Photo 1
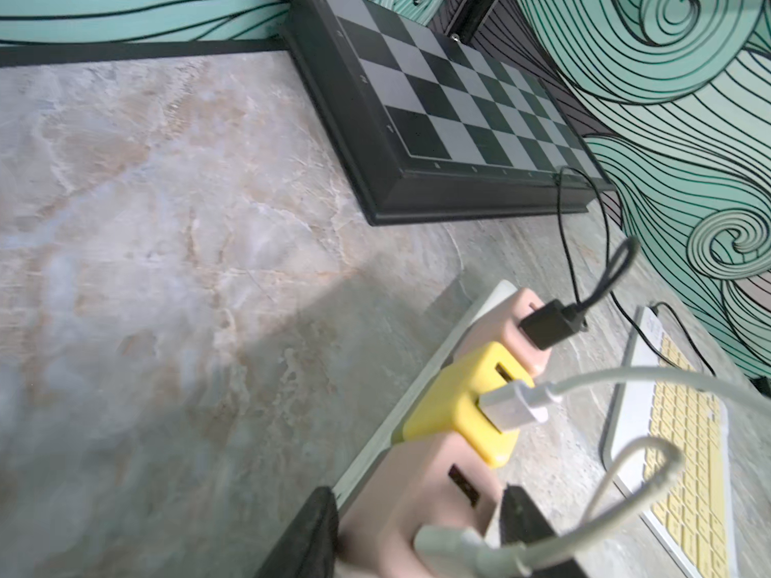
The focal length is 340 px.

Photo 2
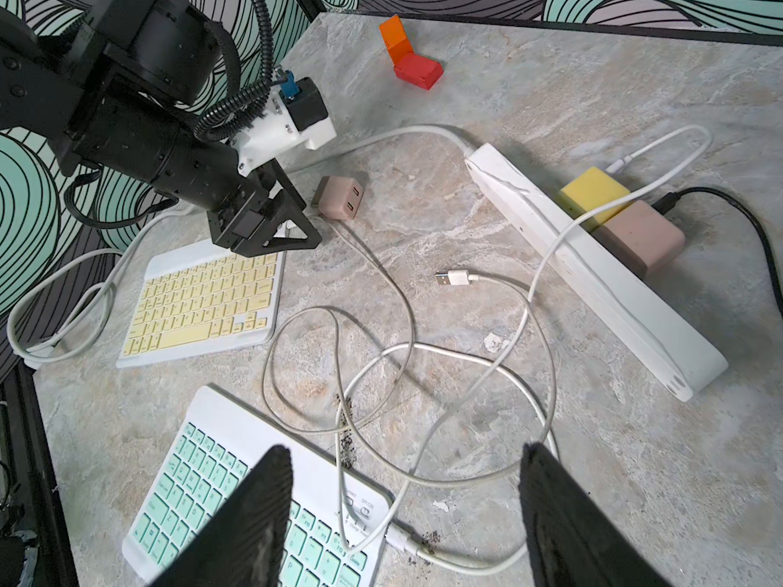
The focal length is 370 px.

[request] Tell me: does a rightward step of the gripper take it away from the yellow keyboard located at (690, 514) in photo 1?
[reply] no
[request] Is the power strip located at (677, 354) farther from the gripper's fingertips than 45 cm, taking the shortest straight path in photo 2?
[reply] no
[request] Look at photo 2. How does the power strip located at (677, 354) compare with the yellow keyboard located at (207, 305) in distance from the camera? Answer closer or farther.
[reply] closer
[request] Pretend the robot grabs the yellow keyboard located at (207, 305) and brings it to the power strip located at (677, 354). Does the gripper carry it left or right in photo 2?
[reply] right
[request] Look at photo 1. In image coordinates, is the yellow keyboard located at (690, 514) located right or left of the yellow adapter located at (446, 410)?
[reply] right
